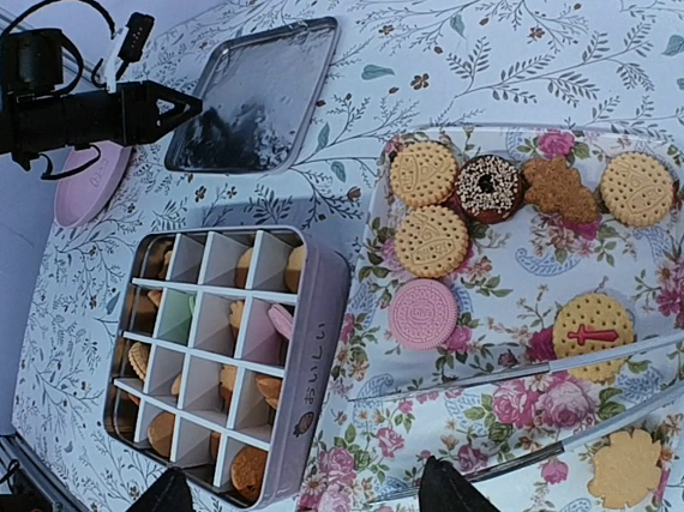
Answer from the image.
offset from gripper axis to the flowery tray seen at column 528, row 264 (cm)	right by 13.3, then up by 0.2
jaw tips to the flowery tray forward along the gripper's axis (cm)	13.7
